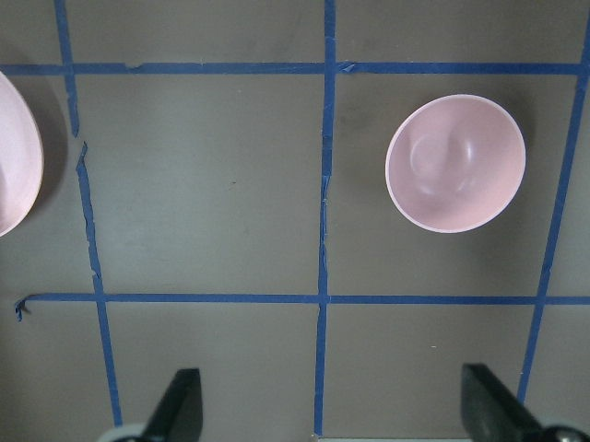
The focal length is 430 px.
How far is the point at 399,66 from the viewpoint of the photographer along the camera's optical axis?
0.39 meters

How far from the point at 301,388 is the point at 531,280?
0.28 m

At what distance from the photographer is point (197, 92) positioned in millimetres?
400

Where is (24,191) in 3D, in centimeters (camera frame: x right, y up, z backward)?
(-26.4, 3.0, -41.5)

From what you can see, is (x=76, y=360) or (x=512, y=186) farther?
(x=76, y=360)

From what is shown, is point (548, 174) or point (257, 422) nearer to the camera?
point (548, 174)

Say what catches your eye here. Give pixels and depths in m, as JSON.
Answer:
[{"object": "bowl", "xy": [455, 163], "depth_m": 0.412}]

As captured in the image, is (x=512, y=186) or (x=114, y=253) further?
(x=114, y=253)

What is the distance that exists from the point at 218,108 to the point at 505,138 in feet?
0.85

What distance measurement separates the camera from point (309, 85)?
0.40 metres

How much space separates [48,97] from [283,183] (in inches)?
9.28

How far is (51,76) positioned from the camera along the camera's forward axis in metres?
0.40

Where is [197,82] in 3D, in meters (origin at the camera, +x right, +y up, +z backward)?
(-0.091, 0.130, -0.397)

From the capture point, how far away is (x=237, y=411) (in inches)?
20.10

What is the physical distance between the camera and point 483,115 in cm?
36.9

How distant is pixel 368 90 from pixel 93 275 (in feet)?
1.12

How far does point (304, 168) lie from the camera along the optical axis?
1.384 feet

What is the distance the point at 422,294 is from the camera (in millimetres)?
463
